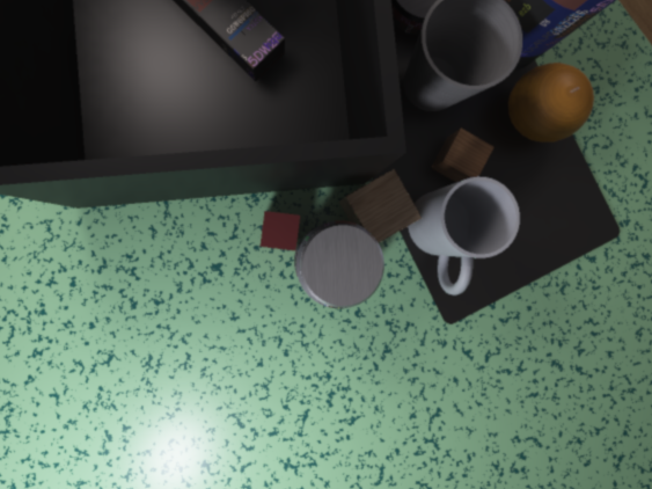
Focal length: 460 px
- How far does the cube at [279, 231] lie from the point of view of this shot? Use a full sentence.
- The picture puts the cube at [279, 231] at a depth of 45.7 centimetres.
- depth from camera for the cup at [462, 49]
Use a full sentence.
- The scene depth at the cup at [462, 49] is 47.2 centimetres.
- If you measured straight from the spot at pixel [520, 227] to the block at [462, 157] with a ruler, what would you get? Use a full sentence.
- A straight line from the spot at pixel [520, 227] to the block at [462, 157] would be 11.3 centimetres long.
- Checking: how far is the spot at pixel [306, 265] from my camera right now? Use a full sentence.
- The spot at pixel [306, 265] has a depth from the camera of 38.7 centimetres.
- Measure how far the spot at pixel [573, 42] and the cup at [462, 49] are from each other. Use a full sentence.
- The segment joining the spot at pixel [573, 42] and the cup at [462, 49] has a length of 15.2 centimetres.
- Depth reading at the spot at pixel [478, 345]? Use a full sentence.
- Seen from the camera, the spot at pixel [478, 345] lies at a depth of 51.2 centimetres.
